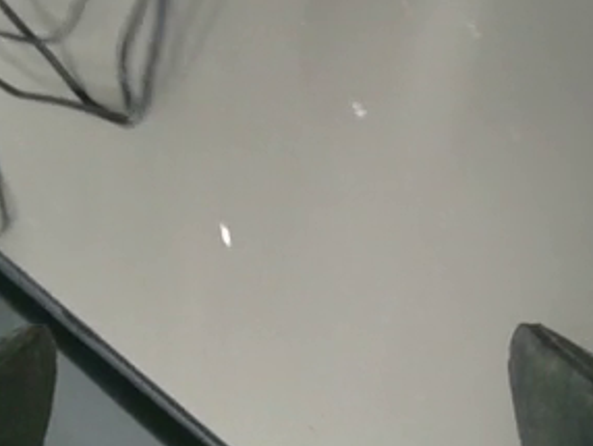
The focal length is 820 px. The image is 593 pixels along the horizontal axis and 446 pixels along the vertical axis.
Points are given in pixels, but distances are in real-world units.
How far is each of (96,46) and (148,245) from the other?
0.085m

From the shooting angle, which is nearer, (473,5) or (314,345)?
(473,5)

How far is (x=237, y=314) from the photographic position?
31.6 centimetres

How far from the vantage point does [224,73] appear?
0.261 m

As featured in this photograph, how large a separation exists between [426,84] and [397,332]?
3.34 inches

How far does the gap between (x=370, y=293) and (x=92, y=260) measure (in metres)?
0.172

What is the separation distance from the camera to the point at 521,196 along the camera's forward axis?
0.667ft

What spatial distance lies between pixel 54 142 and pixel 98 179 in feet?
0.100

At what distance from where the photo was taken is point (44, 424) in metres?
0.142

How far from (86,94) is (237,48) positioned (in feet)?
0.318

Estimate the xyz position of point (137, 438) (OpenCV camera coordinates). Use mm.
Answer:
(-83, 113, 427)

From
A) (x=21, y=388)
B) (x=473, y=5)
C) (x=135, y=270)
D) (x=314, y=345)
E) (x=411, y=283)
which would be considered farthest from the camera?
(x=135, y=270)

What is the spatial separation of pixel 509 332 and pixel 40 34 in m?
0.220

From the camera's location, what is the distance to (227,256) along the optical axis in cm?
30.4

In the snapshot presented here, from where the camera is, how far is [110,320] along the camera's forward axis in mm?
397

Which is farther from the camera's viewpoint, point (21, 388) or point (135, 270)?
point (135, 270)

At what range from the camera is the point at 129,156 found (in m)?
0.321

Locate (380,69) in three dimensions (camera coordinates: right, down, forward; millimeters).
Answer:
(22, -41, 217)

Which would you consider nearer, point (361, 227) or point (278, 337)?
point (361, 227)

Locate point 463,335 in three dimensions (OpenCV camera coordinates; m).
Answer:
(0.049, 0.033, 0.238)

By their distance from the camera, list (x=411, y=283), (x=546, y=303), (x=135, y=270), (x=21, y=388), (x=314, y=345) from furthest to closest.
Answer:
1. (x=135, y=270)
2. (x=314, y=345)
3. (x=411, y=283)
4. (x=546, y=303)
5. (x=21, y=388)

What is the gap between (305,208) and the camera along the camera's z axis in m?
0.262

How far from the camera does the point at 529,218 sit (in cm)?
20.4
